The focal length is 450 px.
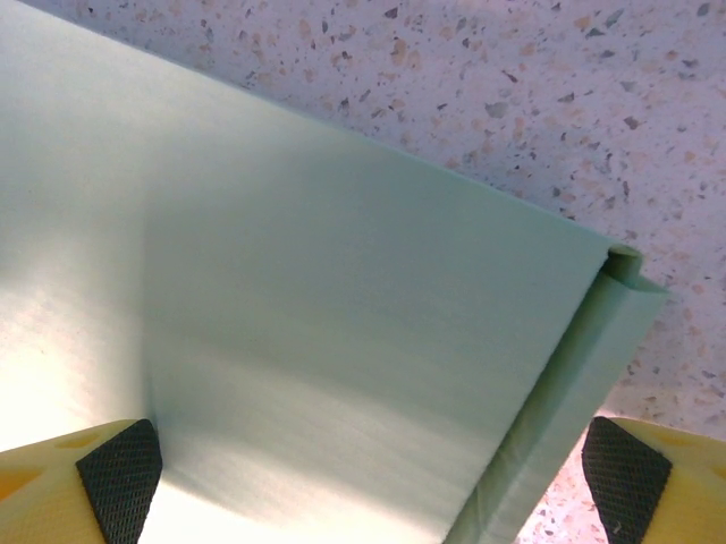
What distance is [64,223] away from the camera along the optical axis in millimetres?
86

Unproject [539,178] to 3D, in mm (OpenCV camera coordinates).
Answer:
(39, -22, 98)

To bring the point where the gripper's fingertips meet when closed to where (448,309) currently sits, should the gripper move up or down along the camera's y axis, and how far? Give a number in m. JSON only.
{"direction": "up", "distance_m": 0.029}

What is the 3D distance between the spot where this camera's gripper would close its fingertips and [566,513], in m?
0.058

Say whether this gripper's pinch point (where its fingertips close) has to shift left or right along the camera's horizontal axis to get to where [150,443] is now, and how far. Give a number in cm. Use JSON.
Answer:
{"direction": "left", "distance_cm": 4.5}

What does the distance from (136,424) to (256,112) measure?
0.064 meters

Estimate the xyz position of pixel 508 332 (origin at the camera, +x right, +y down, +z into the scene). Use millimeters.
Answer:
(25, 10, 78)

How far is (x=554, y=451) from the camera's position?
82mm

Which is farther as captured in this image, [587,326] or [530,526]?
[530,526]

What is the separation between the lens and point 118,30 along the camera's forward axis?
0.120 metres

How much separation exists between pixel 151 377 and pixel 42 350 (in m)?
0.026

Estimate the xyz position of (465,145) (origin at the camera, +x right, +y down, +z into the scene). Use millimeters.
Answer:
(23, -30, 101)

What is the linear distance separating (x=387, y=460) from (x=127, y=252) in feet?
0.212

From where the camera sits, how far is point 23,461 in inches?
2.80

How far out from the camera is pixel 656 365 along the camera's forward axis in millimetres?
99

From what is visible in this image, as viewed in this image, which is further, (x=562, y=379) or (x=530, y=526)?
(x=530, y=526)

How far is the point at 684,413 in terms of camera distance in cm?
9.9

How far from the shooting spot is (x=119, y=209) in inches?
3.28

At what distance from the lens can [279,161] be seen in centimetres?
7.6

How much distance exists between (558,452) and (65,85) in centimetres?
11.3

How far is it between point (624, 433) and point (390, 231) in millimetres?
56

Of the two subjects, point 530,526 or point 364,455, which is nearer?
point 364,455

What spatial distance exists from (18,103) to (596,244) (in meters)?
0.108

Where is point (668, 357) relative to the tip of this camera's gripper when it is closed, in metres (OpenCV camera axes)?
(0.066, -0.017, 0.005)

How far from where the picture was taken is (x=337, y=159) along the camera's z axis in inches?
2.96
